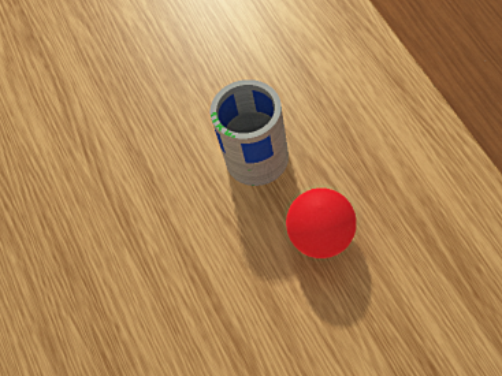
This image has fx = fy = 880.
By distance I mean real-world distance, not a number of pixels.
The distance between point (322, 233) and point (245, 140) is 9 cm.
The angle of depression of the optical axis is 60°.
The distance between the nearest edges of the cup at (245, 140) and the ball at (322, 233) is 4 cm.
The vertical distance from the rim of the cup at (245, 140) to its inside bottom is 7 cm.
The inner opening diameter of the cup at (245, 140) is 5 cm.
